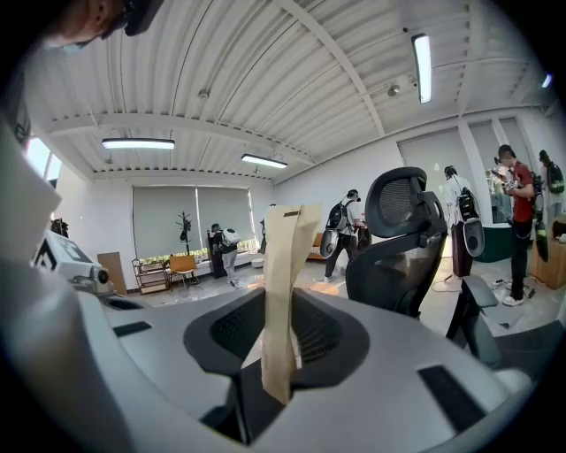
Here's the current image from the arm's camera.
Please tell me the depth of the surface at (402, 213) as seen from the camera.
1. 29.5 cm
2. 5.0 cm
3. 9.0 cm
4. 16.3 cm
1
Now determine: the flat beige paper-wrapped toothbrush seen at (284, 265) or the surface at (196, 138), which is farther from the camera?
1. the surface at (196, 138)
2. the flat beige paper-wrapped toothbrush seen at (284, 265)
1
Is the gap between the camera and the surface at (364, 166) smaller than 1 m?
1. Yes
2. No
2
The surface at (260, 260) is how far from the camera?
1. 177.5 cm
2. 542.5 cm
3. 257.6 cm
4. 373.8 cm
4
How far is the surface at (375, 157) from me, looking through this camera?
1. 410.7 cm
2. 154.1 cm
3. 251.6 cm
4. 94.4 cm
3
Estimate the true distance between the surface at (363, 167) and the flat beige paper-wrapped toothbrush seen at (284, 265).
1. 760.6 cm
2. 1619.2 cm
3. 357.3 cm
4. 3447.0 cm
3
